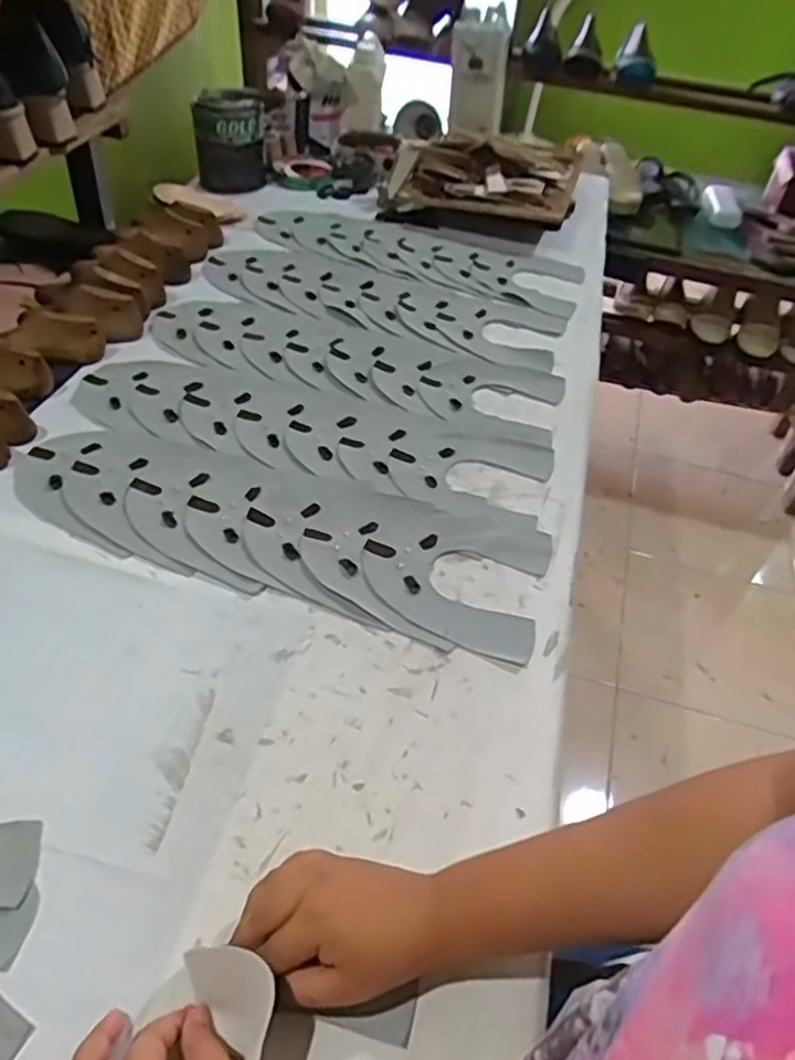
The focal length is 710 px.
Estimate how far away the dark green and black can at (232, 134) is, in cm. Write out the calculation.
Edge pixels: (228, 88), (228, 193)
Physical size ≈ 16.9 cm
Apparent size = 193 − 88 = 105 px
Depth = focal length × physical size ÷ apparent size = 710 × 16.9 ÷ 105 = 114.3 cm
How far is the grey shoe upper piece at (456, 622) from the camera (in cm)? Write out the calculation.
Edge pixels: (375, 532), (546, 571)
Physical size ≈ 16.0 cm
Apparent size = √((546 − 375)² + (571 − 532)²) = 175 px
Depth = focal length × physical size ÷ apparent size = 710 × 16.0 ÷ 175 = 64.9 cm
